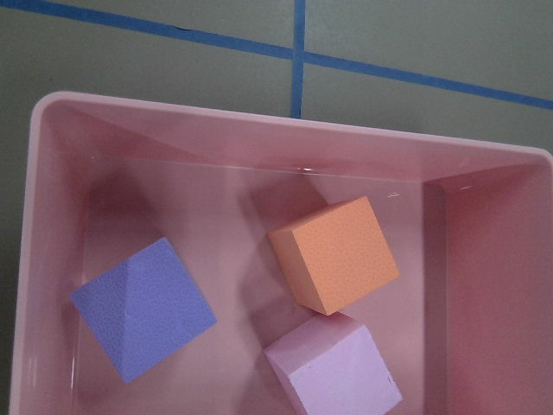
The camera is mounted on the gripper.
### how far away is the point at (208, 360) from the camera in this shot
30.0 centimeters

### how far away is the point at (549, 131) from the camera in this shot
42.1 centimeters

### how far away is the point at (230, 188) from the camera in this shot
31.5 centimeters

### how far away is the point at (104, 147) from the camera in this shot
26.9 centimeters

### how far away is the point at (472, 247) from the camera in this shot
34.5 centimeters

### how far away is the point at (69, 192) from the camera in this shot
24.1 centimeters

